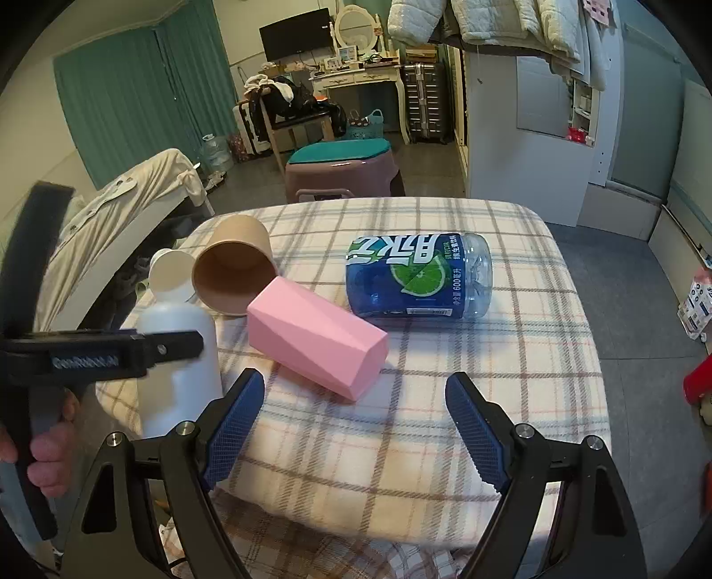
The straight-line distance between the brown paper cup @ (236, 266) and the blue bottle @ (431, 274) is 9 inches.
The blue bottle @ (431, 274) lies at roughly 7 inches from the camera.
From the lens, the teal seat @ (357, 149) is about 28 inches away.
